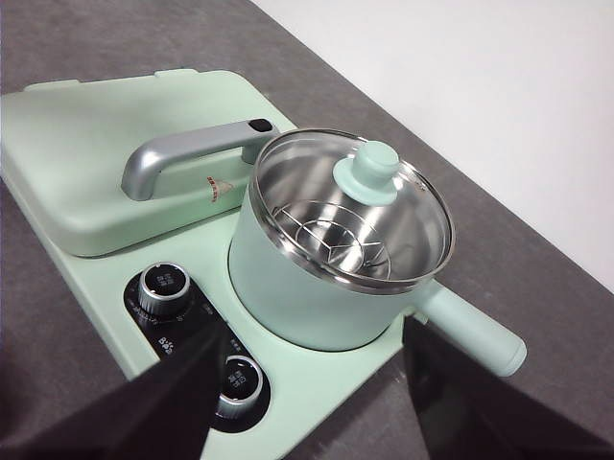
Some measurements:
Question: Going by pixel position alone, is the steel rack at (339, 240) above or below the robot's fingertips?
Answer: above

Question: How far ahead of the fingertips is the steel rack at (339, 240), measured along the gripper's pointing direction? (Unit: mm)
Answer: 241 mm

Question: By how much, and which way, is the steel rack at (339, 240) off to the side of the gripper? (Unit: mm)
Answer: right 21 mm

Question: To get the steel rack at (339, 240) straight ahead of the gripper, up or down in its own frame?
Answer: down

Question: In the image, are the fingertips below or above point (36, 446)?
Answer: above

